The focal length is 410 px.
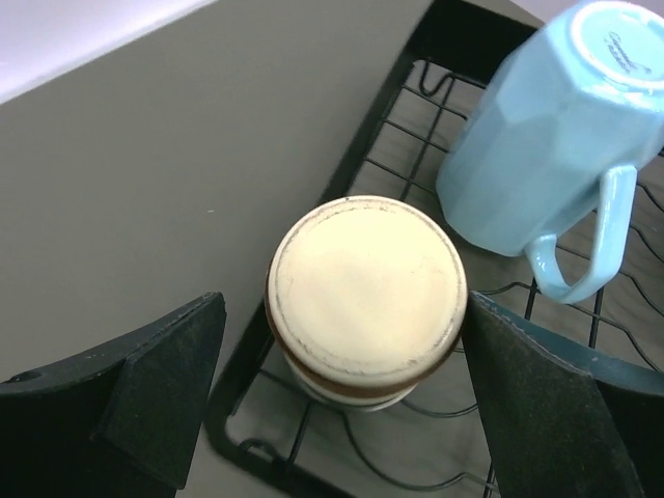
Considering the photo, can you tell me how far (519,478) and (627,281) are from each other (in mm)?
198

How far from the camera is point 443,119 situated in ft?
0.937

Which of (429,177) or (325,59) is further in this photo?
(325,59)

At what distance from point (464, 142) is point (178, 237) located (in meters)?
0.176

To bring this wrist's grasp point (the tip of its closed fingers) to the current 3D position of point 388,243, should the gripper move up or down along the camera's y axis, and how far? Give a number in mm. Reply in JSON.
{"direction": "up", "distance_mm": 21}

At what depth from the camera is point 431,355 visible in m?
0.114

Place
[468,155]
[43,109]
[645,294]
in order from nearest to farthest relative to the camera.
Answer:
[468,155] < [645,294] < [43,109]

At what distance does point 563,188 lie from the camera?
17.7 cm

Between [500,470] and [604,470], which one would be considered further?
[500,470]

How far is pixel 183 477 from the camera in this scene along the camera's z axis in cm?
11.3

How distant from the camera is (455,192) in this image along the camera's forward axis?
0.226 meters

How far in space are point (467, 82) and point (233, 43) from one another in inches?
7.39

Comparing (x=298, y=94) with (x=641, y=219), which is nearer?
(x=641, y=219)

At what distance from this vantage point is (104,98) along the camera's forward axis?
0.294 m

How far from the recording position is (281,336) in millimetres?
118

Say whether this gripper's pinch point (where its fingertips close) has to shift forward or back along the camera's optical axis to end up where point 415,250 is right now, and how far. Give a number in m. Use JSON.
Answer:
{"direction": "back", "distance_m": 0.023}

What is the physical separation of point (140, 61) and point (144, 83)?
2.4 centimetres

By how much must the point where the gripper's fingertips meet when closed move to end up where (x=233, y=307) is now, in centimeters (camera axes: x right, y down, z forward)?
(-6.1, 1.5, 8.6)

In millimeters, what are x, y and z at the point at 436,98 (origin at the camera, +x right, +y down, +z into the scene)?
(72, -110, 294)

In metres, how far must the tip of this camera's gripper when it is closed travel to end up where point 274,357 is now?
0.081

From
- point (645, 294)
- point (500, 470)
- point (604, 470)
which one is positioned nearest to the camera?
point (604, 470)

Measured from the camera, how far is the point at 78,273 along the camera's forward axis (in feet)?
0.778

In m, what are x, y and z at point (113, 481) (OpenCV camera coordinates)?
(-0.045, 0.046, 0.080)

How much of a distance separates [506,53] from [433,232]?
204mm

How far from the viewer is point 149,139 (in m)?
0.281

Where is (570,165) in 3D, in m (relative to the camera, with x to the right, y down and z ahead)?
(0.096, -0.035, 0.166)

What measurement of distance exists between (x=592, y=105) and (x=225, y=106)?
23.8cm
